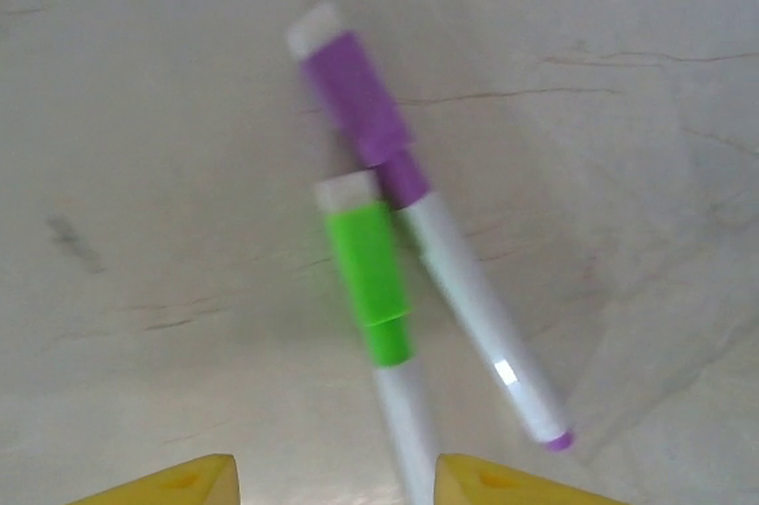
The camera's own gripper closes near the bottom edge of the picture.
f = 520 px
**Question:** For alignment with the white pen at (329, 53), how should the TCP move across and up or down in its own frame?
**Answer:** It's 0.001 metres to the left and 0.069 metres up in the gripper's frame.

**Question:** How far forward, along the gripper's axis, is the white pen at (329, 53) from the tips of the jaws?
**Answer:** Still 0.037 metres.

